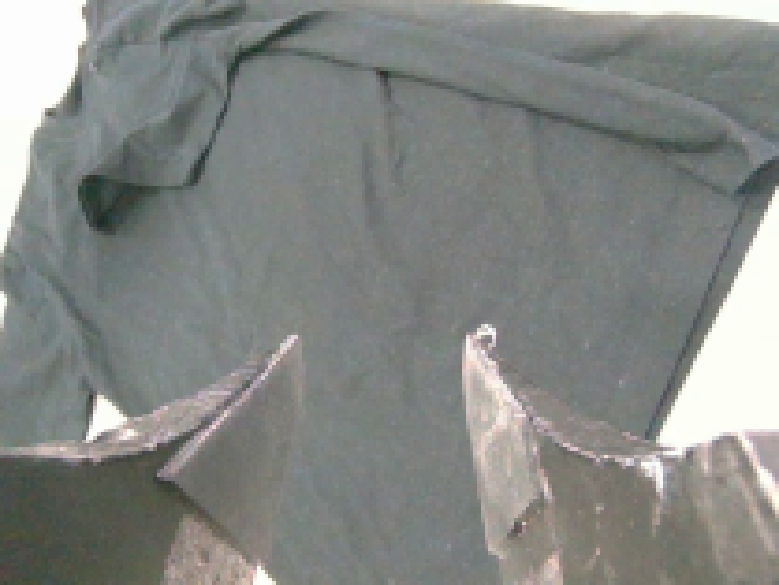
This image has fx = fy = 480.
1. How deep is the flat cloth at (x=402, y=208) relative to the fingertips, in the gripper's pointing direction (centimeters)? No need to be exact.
Approx. 17 cm
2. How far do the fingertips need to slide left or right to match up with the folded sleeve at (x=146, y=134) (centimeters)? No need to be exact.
24 cm left
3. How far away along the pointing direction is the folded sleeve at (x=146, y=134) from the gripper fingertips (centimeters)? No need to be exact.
Approx. 33 cm
